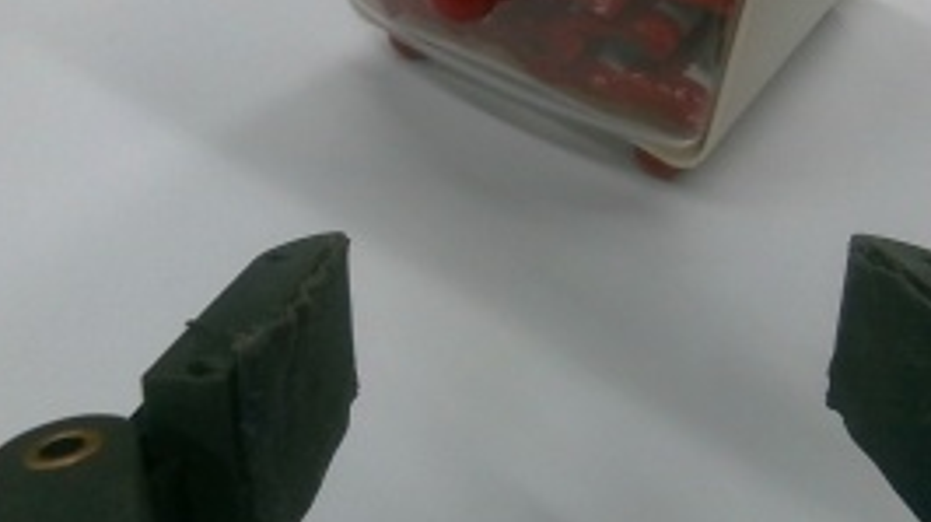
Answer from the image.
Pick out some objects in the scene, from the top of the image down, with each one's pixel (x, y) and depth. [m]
red snack packet: [663, 29], 0.175 m
red snack packet: [568, 36], 0.191 m
red snack packet: [621, 82], 0.189 m

